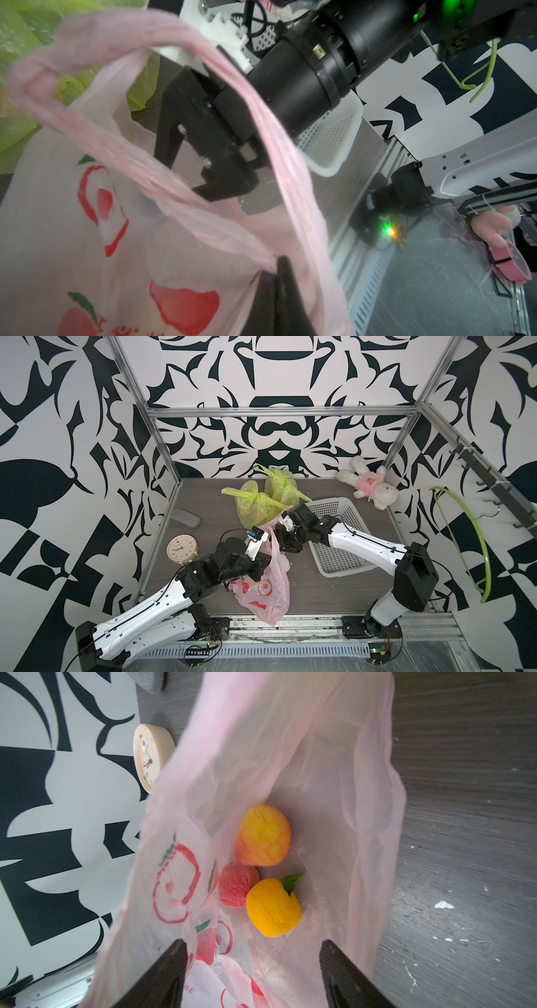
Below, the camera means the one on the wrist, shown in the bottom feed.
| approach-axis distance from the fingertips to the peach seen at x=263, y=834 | 11.5 cm |
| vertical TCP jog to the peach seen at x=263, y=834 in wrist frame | 0.6 cm up |
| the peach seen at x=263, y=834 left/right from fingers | 0.3 cm to the right |
